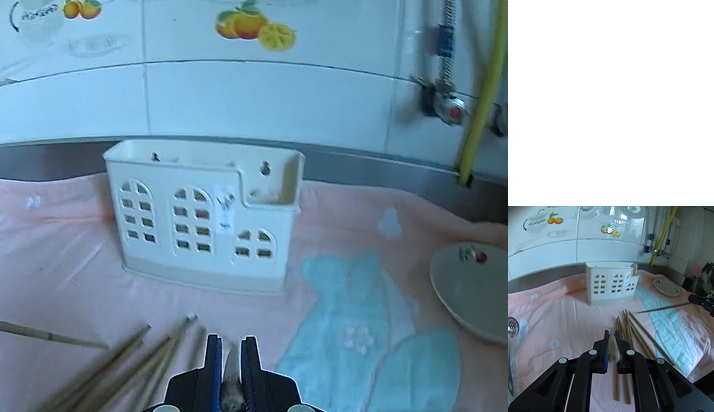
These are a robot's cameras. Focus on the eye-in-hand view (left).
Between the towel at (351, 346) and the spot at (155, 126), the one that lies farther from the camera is the spot at (155, 126).
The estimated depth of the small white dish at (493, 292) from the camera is 36.4 cm.
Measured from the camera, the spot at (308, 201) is 46.4 cm away.
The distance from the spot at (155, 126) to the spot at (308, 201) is 23.7 cm.
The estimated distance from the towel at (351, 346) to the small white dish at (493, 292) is 22.4 cm.
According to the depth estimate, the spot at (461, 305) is 34.5 cm from the camera.
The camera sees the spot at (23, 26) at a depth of 40.9 cm.
